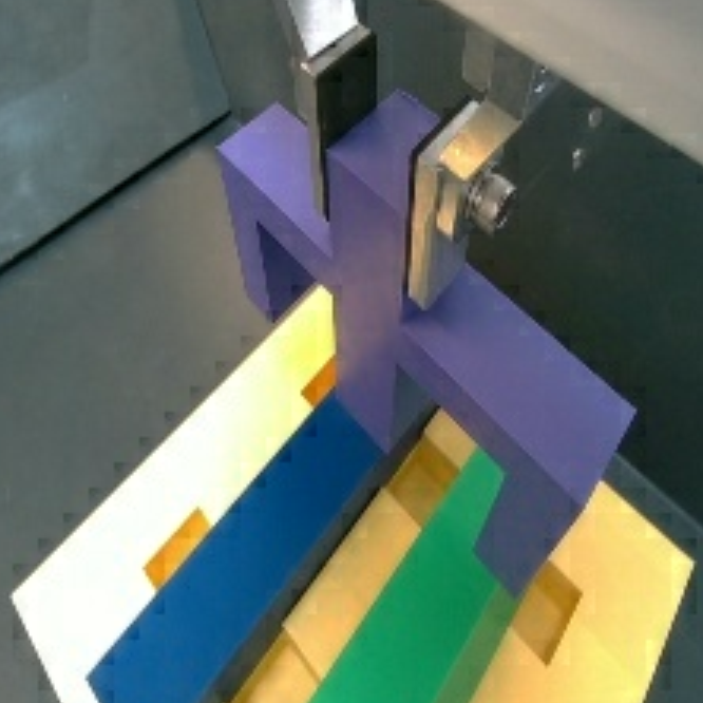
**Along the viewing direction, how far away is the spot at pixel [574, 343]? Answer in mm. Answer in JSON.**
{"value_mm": 322}

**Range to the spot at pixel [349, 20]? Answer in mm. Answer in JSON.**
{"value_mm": 131}

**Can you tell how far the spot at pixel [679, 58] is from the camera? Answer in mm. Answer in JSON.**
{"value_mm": 59}

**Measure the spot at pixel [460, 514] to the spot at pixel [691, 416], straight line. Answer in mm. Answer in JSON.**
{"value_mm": 166}

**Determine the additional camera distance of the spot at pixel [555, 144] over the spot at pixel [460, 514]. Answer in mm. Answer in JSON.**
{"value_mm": 68}

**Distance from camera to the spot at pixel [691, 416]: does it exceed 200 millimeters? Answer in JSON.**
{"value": true}

